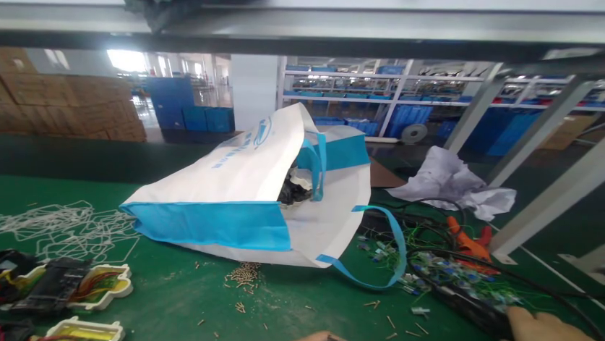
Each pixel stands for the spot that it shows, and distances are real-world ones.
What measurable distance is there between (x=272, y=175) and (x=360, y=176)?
323 millimetres

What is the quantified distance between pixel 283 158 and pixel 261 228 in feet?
0.452

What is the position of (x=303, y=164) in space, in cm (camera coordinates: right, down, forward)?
(0.1, -2.1, 67.6)

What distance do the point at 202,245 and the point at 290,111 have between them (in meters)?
0.334

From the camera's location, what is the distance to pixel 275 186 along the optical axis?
28.4 centimetres

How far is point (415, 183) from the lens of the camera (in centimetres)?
70.8

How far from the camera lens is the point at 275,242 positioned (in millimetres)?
283

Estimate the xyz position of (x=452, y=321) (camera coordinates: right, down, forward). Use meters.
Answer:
(0.218, 0.290, 0.318)

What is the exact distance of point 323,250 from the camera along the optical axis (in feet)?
1.308

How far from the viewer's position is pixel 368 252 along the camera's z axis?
448 mm

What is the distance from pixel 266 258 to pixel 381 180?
22.80 inches

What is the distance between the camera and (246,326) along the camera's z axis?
259mm

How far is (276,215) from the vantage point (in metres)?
0.274

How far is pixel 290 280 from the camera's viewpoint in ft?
1.168

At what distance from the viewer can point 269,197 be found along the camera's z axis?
0.889 feet

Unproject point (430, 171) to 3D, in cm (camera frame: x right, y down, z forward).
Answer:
(34.8, 0.9, 70.0)

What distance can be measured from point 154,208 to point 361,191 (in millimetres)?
449

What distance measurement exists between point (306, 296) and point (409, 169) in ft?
2.920
